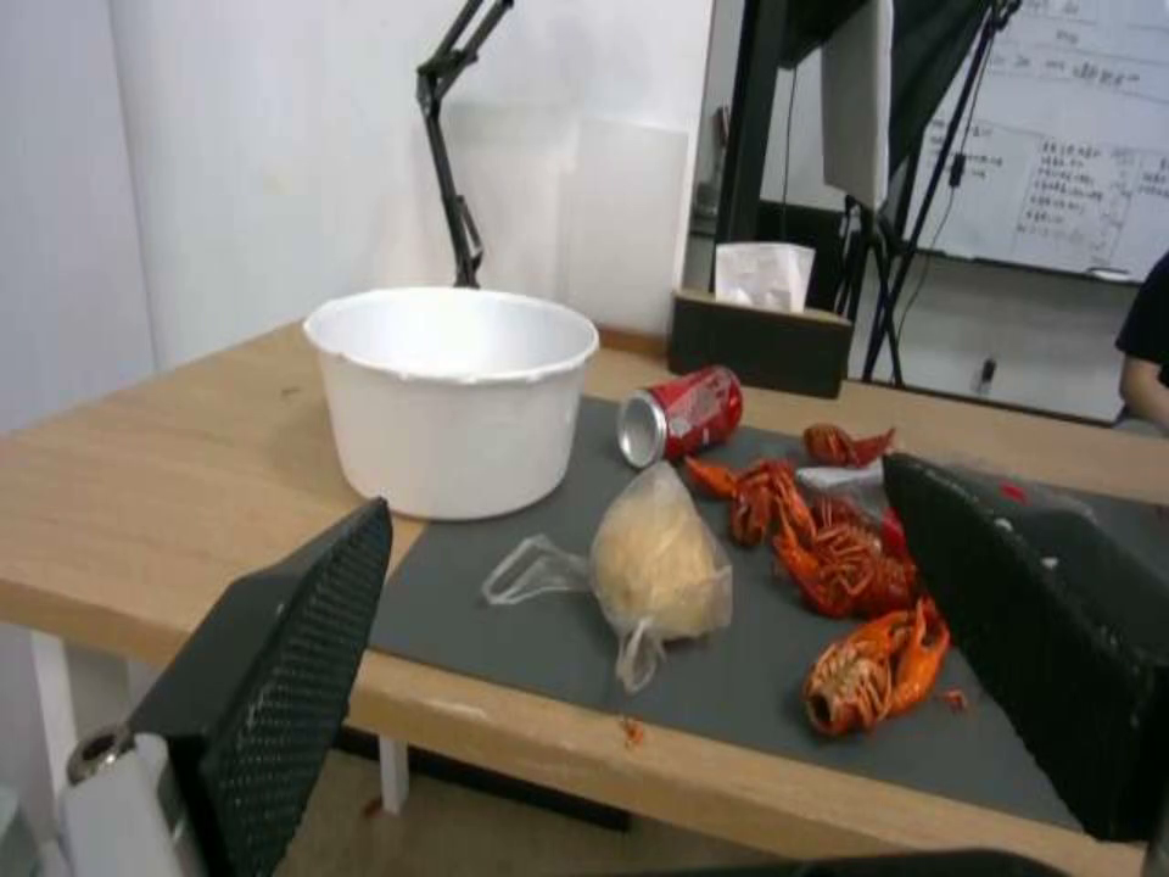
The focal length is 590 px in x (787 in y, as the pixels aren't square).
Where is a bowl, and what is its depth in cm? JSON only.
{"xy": [452, 385], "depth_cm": 38.4}
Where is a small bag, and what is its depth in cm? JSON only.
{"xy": [655, 570], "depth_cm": 32.8}
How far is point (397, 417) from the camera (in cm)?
40.4
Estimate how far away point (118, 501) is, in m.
0.431
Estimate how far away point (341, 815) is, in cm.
114.3
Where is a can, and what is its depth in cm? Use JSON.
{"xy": [692, 412], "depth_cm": 54.9}
